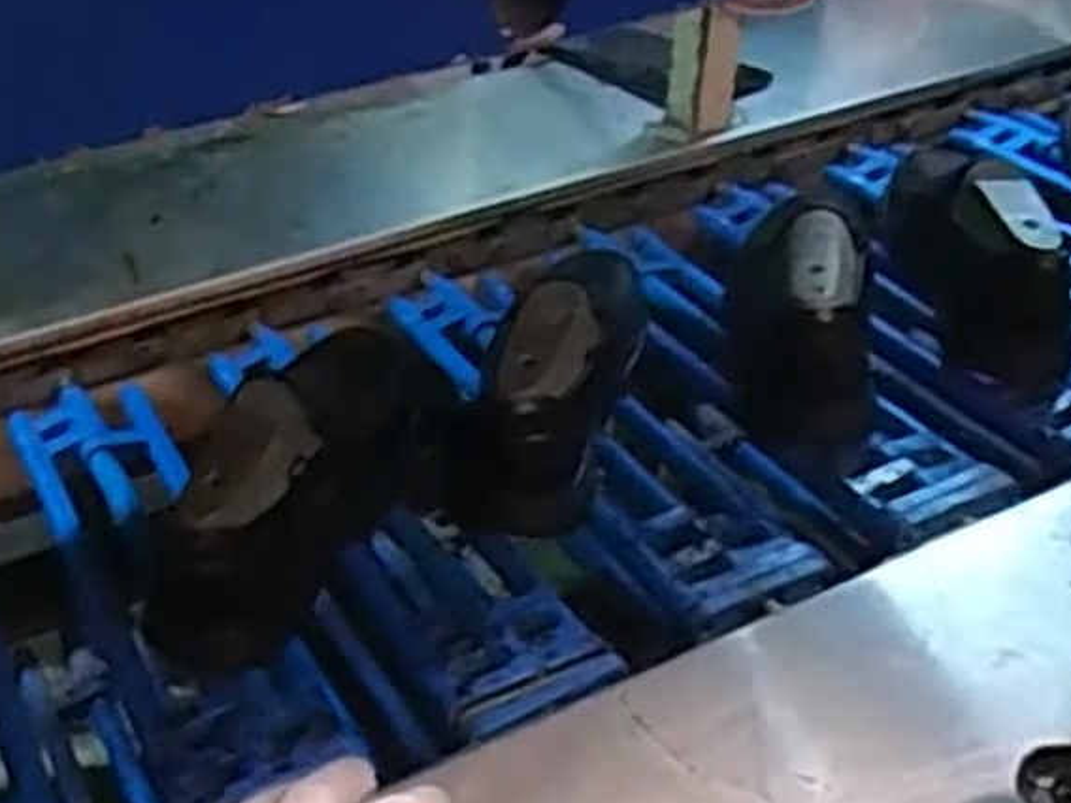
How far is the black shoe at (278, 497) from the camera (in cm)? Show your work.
Opposite edges: (404, 336), (150, 648)
True size parallel to the image plane ≈ 22.6 cm
Apparent size = √((404 − 150)² + (648 − 336)²) = 402 px
Focal length ≈ 1330 px
Depth = focal length × true size ÷ apparent size = 1330 × 22.6 ÷ 402 = 74.8 cm
